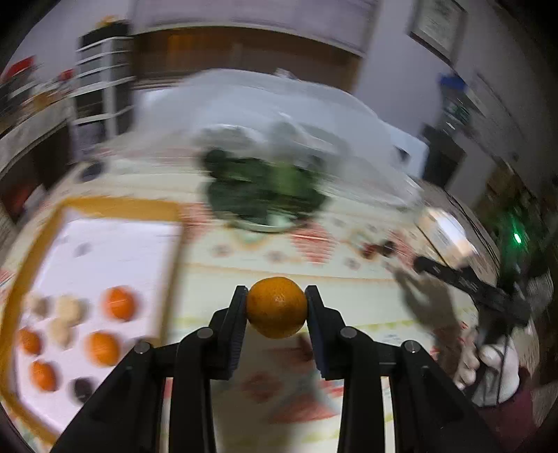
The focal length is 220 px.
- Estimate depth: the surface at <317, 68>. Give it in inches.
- 42.1 in
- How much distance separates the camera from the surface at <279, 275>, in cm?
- 26.2 cm
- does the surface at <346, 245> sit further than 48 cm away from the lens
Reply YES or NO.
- NO
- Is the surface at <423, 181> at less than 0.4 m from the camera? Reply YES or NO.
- NO
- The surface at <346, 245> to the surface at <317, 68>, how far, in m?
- 1.350 m
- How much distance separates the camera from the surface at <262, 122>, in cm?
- 46.9 cm
